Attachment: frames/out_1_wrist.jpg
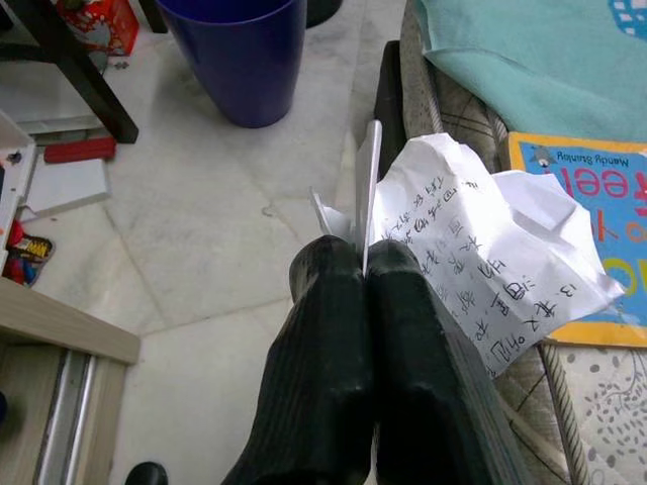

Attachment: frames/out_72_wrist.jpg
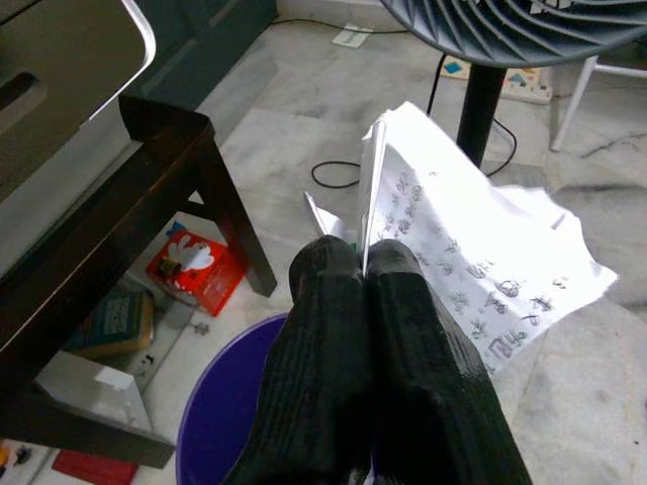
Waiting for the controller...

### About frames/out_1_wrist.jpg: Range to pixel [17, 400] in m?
0.611

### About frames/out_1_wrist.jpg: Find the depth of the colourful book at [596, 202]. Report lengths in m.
0.346

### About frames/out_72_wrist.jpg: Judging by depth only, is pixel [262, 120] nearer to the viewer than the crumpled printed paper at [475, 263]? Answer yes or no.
No

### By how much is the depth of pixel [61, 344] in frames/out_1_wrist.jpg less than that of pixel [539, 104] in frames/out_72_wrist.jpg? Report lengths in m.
0.523

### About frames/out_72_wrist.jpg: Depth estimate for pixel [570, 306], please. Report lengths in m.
0.117

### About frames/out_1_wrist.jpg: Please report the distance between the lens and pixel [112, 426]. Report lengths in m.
0.676

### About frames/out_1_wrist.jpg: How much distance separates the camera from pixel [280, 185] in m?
0.889

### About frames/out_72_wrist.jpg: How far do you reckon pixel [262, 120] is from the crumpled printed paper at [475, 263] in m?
1.104

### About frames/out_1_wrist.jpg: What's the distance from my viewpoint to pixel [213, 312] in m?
0.777

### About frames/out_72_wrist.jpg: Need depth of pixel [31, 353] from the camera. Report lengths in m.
0.393

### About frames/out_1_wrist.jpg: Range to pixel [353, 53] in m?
1.051

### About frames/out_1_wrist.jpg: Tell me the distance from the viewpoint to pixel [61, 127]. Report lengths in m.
0.897

